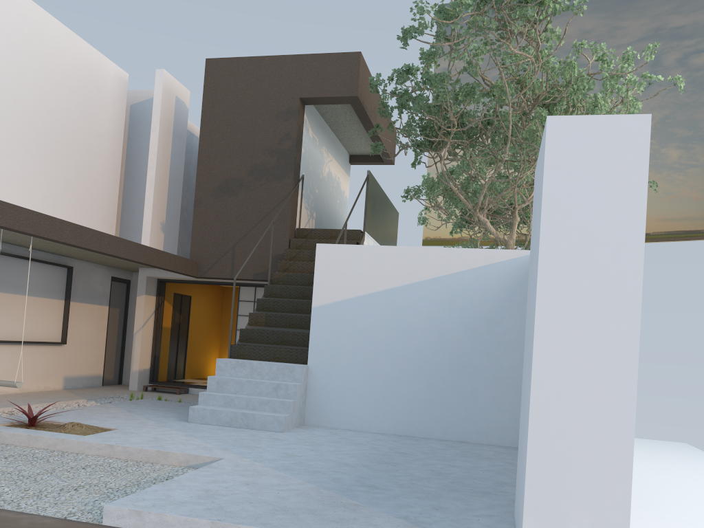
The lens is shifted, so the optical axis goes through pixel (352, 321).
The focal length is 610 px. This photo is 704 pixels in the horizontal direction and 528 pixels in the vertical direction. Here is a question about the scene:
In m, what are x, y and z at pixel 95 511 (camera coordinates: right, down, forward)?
(-1.58, 1.17, 3.74)

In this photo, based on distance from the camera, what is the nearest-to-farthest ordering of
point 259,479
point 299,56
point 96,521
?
1. point 96,521
2. point 259,479
3. point 299,56

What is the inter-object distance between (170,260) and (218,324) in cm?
441

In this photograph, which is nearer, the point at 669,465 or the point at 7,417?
the point at 7,417

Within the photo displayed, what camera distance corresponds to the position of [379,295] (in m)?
7.32

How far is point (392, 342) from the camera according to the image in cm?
725

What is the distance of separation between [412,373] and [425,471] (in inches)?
83.9

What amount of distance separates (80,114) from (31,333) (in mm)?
3719

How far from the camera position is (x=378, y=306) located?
7.31 metres

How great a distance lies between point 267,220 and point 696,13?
16023mm

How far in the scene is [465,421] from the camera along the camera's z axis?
7.00 metres

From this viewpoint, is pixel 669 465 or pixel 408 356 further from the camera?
pixel 669 465

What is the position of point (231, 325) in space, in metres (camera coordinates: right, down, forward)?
(-1.57, 0.05, 7.91)

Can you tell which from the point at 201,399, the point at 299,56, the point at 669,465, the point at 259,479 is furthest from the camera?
the point at 669,465

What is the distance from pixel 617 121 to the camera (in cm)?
298

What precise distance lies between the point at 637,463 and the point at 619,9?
610 inches

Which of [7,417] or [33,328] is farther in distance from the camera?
[33,328]

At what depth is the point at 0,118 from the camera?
8.51m

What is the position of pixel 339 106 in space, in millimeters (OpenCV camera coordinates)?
(-212, -3776, 10687)

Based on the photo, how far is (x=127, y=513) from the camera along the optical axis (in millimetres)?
3477

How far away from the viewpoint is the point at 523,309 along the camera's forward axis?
6923mm

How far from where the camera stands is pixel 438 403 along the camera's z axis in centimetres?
708

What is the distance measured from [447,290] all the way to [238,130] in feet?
17.0
